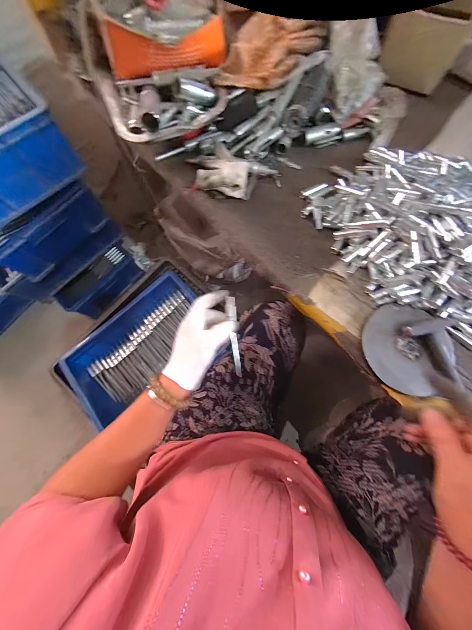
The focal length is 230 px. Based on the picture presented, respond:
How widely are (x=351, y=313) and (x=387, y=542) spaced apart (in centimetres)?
39.4

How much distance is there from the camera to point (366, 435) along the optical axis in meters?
0.44

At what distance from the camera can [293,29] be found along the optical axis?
380 millimetres

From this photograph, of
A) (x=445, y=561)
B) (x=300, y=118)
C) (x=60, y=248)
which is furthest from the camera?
(x=60, y=248)

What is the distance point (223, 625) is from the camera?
155 mm

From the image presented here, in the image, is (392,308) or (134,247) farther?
(134,247)

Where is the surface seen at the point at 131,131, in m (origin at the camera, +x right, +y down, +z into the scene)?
(-0.166, -0.292, 0.363)

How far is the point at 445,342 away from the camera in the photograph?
0.32 metres

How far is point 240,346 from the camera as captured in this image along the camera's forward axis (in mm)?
436

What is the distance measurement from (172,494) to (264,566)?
117mm

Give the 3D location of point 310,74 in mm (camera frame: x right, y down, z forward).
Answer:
(128, -411, 389)

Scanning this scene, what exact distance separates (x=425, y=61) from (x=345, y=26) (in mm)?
166

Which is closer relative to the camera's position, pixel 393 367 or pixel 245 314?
pixel 393 367

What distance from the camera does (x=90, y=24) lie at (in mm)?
344

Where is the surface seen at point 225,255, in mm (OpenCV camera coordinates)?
(-37, -201, 769)

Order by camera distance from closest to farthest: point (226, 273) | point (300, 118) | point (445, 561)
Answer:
point (445, 561), point (300, 118), point (226, 273)

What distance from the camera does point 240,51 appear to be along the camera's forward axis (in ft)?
1.10

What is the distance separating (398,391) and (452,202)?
27.8 cm

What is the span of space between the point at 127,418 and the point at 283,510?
22.4cm

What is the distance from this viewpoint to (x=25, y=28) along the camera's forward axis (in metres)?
0.59

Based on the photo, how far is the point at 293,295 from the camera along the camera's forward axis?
347 mm

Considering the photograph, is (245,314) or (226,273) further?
(226,273)

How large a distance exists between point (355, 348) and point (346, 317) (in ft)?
0.15
